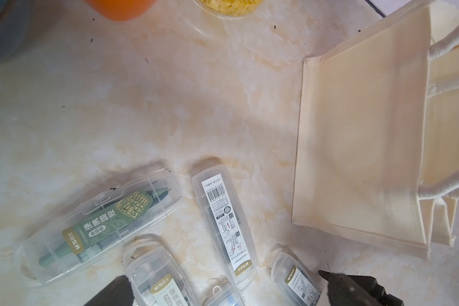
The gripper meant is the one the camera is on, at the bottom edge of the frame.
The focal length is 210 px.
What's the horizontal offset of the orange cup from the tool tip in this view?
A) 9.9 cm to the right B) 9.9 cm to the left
B
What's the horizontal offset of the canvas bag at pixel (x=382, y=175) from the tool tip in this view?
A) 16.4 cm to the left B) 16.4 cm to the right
B
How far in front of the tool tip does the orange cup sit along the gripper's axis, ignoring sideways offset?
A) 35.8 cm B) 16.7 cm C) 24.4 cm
B
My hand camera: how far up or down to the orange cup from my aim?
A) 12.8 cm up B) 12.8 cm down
A
